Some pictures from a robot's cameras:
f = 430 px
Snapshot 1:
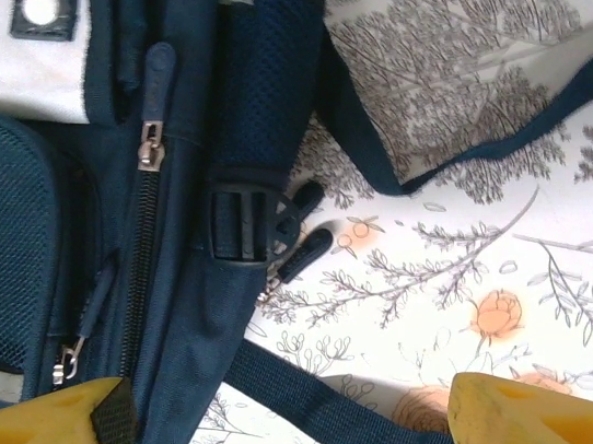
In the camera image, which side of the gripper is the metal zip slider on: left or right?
left
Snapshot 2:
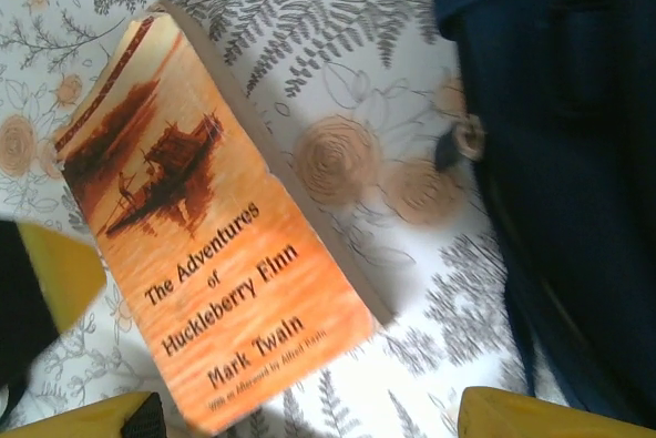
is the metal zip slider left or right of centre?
right
